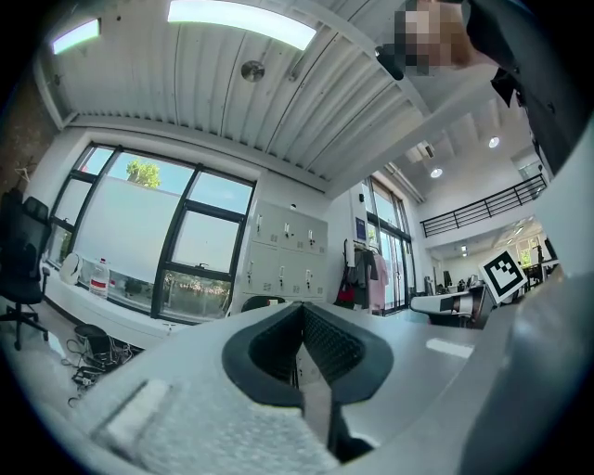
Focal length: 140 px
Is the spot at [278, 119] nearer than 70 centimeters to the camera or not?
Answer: no
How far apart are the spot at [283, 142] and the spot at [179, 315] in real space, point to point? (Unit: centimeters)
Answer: around 265.2 centimeters
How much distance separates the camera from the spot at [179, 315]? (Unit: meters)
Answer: around 1.225 meters
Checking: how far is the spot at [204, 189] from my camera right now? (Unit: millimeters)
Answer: around 1782 millimeters
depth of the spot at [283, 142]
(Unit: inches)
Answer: around 70.7 inches
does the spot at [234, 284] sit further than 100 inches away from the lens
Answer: no
